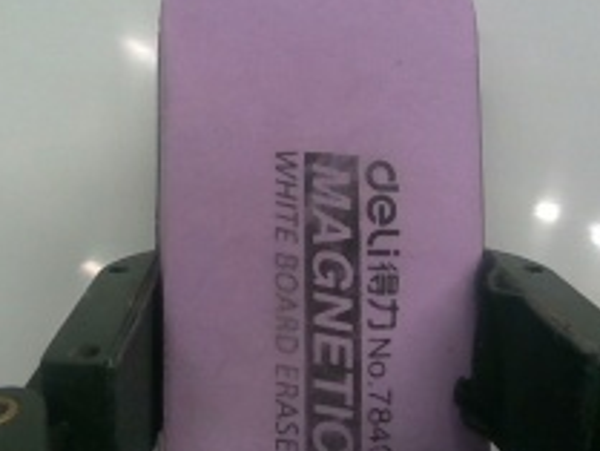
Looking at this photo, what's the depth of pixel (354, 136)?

9.0 centimetres

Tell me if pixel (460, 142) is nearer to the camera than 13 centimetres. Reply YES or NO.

YES

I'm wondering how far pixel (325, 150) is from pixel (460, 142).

2.0 centimetres

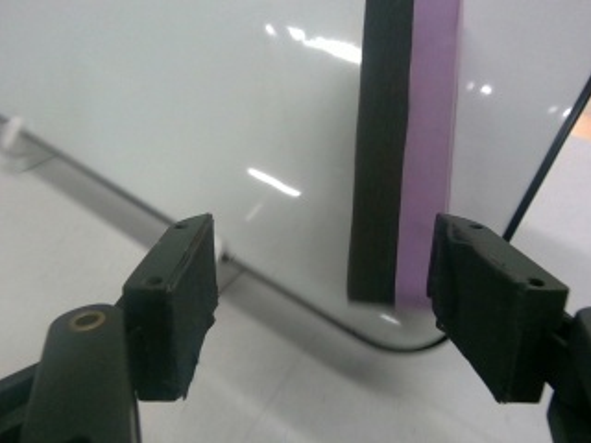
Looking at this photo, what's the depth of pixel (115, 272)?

21.8 centimetres

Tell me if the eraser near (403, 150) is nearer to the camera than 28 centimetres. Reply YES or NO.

YES

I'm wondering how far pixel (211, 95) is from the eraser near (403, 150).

11.4 centimetres

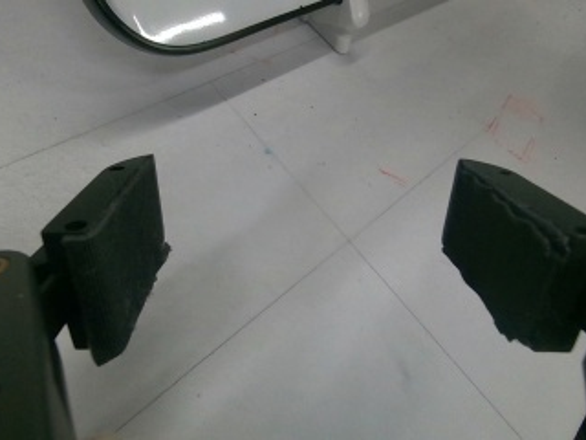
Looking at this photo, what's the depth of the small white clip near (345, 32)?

19.9 centimetres

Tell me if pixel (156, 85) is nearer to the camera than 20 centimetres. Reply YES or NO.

YES

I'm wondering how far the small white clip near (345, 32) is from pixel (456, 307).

14.0 centimetres

